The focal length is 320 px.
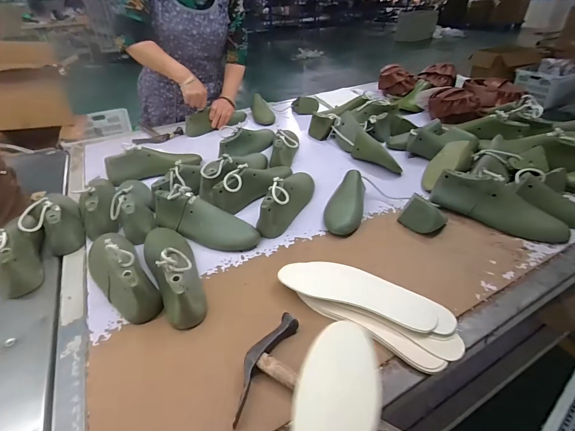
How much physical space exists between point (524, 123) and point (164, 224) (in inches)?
39.10

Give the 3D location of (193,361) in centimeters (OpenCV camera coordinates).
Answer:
(-13.8, 21.4, 47.7)

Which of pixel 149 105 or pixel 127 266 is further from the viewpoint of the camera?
pixel 149 105

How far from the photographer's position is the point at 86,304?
557 millimetres

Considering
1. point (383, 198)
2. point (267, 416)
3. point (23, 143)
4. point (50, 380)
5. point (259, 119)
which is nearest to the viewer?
point (267, 416)

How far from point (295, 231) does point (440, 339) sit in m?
0.337

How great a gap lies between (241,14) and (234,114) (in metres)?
0.350

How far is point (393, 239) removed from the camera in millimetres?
664

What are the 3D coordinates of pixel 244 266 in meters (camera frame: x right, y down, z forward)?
(-0.083, 0.097, 0.619)

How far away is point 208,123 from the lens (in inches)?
44.34

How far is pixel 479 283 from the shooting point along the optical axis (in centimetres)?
56.7

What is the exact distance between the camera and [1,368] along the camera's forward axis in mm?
464

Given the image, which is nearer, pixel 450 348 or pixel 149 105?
pixel 450 348

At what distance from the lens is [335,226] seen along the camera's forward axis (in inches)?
26.59

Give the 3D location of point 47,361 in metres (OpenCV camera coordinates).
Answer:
(-0.354, 0.215, 0.477)

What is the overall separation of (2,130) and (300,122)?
2205 mm

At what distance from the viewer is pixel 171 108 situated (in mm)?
1201

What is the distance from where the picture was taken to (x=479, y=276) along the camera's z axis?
580 mm

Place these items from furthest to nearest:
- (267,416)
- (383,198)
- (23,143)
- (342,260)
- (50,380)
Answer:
(23,143) > (383,198) > (342,260) > (50,380) > (267,416)

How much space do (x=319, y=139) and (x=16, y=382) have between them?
92.2 cm

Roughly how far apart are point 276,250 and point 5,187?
0.618m

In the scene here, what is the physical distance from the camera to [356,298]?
1.751 ft

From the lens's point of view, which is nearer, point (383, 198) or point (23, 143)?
point (383, 198)
